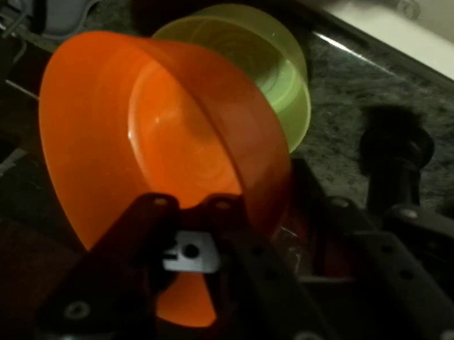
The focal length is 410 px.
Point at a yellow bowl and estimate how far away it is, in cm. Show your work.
Pixel: (290, 79)
Endpoints: (196, 12), (311, 109)
Size in pixels = √((311 − 196)² + (109 − 12)²) = 150 px
Actual size ≈ 8.9 cm
Depth = focal length × actual size / size in pixels = 410 × 8.9 / 150 = 24.3 cm
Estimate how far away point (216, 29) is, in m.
0.249
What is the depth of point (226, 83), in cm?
14.1
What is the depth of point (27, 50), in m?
0.360
